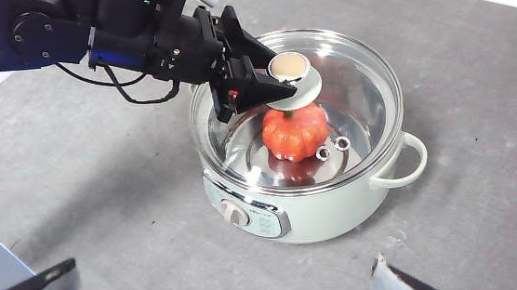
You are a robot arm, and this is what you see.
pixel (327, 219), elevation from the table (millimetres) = 76
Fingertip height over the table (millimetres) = 379
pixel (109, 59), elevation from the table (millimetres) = 283
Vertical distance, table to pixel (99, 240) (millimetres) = 0
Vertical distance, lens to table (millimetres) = 504
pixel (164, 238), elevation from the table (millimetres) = 0
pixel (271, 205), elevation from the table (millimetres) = 116
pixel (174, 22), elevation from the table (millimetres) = 291
